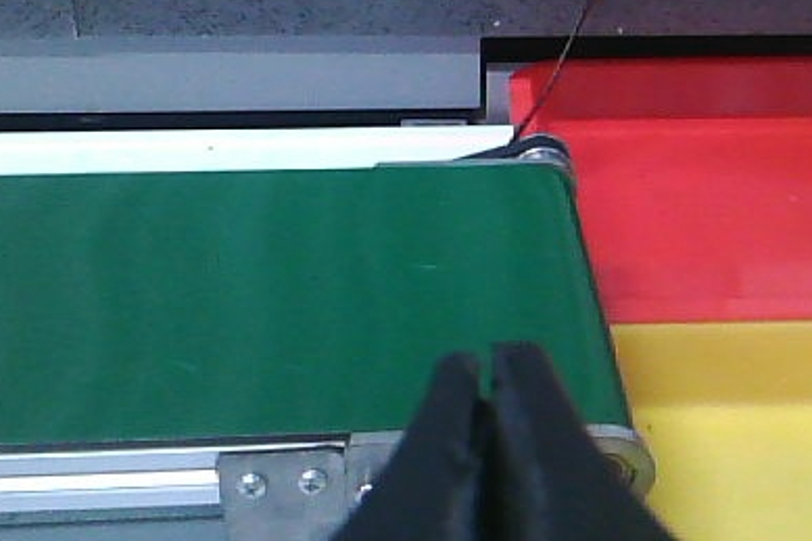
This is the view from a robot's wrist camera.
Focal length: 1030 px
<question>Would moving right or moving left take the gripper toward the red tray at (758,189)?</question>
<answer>right</answer>
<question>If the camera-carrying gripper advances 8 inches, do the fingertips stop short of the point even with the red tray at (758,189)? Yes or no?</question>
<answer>yes</answer>
